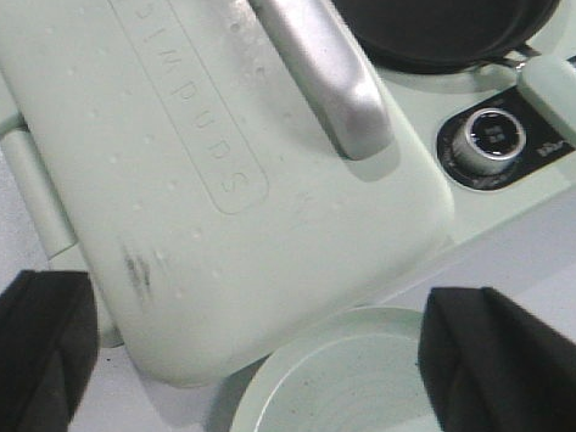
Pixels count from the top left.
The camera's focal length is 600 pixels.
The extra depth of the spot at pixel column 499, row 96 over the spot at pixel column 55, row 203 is 2 inches.
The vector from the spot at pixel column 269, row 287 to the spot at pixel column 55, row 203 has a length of 5 inches.
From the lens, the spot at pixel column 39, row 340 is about 3 inches away.
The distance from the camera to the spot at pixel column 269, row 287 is 10 inches.
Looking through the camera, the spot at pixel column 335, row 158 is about 11 inches away.
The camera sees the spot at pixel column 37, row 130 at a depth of 12 inches.
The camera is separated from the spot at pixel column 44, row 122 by 12 inches.
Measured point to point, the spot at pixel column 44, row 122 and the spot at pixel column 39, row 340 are 9 inches apart.
